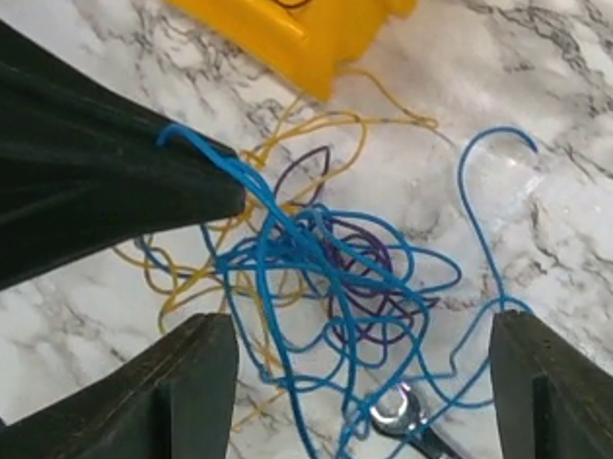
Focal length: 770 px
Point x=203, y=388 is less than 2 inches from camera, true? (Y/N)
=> N.
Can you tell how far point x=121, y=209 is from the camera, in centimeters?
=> 20.0 centimeters.
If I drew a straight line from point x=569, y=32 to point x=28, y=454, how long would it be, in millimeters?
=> 286 millimeters.
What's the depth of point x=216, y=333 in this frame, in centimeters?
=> 13.3 centimeters.
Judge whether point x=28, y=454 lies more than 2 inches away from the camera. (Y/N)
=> Y.
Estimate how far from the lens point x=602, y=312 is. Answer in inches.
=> 11.5 inches.
